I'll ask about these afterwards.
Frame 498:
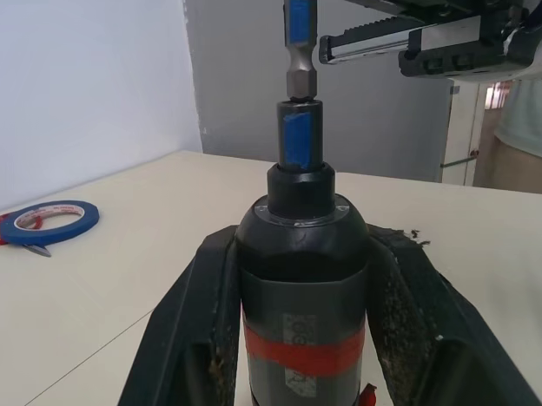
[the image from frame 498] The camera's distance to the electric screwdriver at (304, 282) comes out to 3 inches.
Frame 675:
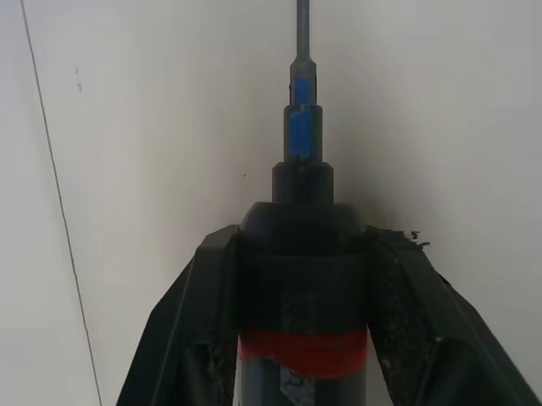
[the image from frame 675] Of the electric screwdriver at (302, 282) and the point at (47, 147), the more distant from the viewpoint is the point at (47, 147).
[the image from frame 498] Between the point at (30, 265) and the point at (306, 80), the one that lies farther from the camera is the point at (30, 265).
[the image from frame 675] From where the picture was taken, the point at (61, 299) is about 6 inches away.
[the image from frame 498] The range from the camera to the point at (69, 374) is 9 inches.
